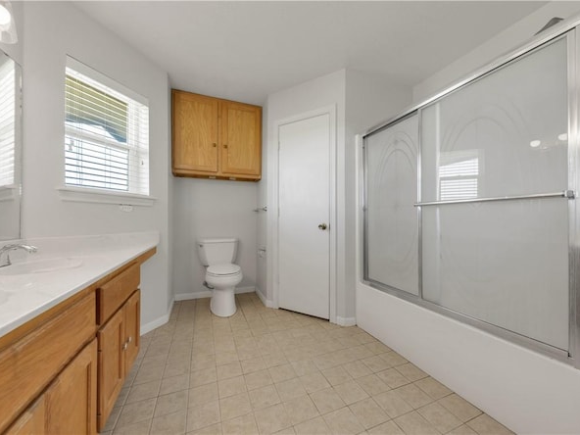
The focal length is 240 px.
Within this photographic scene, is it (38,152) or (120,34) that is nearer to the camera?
(38,152)

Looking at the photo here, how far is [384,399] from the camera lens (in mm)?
1345

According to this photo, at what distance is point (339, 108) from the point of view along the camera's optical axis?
228cm

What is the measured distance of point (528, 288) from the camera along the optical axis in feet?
3.74

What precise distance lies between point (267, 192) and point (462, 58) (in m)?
2.18

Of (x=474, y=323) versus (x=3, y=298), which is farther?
(x=474, y=323)

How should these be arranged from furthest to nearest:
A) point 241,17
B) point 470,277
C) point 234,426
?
1. point 241,17
2. point 470,277
3. point 234,426

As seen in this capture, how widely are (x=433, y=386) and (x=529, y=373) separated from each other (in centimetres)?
53

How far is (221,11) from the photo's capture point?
1606 millimetres

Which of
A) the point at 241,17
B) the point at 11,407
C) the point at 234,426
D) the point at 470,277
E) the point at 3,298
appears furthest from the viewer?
the point at 241,17

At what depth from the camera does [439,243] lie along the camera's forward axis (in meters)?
1.58

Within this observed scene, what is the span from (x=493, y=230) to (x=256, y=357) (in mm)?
1699

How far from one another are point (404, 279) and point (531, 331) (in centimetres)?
78

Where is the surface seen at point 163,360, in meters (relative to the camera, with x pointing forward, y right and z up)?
(1.71, -0.89, -1.00)

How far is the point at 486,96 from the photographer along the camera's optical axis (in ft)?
4.27

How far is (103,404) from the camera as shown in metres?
1.01

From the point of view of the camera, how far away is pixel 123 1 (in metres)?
1.54

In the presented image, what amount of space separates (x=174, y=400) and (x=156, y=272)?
114 cm

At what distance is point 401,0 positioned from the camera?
59.7 inches

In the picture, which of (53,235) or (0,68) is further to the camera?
(53,235)

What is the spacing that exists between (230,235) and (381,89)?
2.37 metres

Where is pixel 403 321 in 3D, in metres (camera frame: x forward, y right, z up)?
(1.76, 0.83, -0.76)

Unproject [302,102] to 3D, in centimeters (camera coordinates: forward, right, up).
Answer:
(250, 13, 119)
